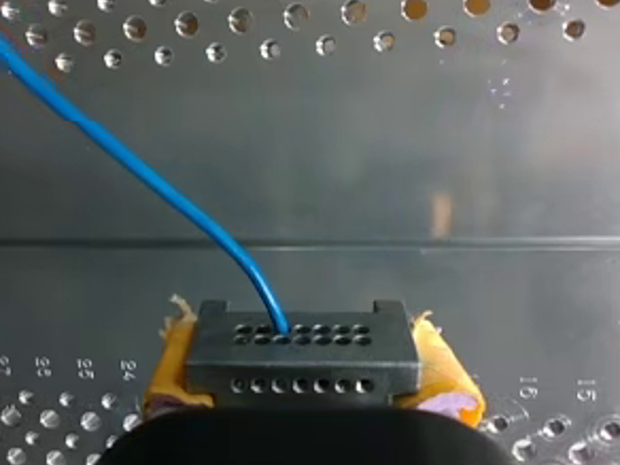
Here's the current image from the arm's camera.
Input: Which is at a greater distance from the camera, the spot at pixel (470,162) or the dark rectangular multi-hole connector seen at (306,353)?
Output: The spot at pixel (470,162) lies farther out.
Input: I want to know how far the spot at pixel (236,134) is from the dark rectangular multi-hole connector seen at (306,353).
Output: Around 13.9cm.
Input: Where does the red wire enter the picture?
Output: The wire is blue; it enters at the upper left.
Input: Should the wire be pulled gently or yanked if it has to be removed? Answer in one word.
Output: Gently
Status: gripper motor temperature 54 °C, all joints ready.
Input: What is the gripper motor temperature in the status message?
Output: The gripper motor temperature is 54 °C.
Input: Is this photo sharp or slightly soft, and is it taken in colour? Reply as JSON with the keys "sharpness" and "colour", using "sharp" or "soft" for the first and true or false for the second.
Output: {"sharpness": "soft", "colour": true}
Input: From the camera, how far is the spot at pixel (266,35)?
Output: 22.8cm.
